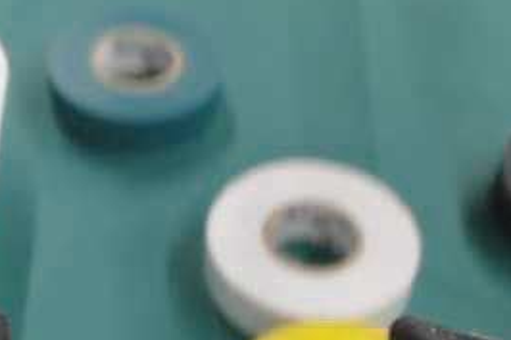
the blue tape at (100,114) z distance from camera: 0.469 metres
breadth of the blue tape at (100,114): 0.066 metres
